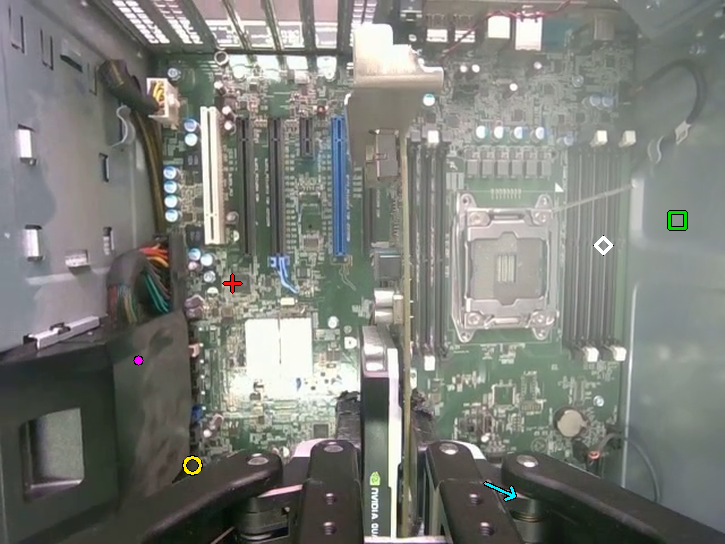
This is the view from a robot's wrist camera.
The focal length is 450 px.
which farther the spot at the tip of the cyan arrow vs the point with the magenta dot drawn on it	The point with the magenta dot drawn on it.
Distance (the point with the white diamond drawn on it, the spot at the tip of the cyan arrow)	11 in.
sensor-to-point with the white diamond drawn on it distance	12 in.
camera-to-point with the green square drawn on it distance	11 in.
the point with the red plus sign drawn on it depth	12 in.
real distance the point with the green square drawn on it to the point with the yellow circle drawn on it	14 in.
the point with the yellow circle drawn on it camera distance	12 in.
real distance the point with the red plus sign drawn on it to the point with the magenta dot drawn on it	4 in.
